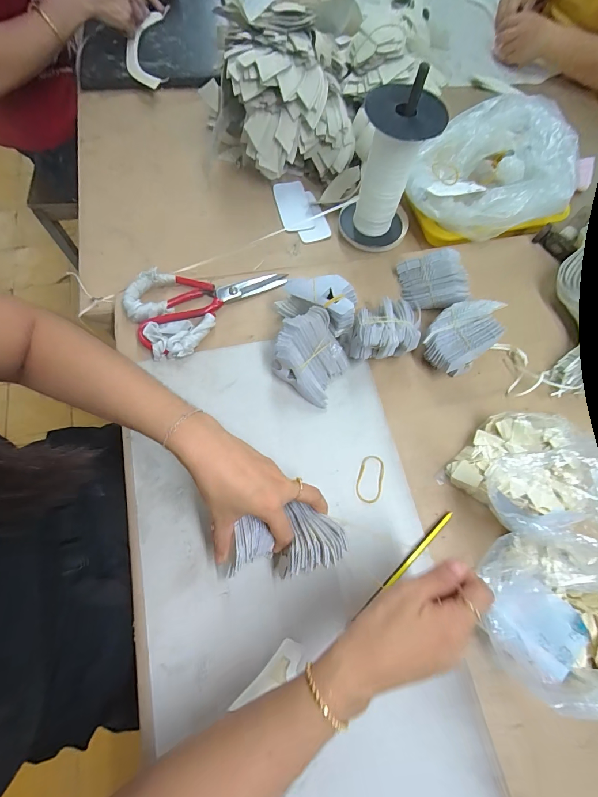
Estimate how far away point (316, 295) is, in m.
0.41
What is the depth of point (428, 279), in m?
0.46
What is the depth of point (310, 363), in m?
0.40
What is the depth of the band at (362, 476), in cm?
41.1
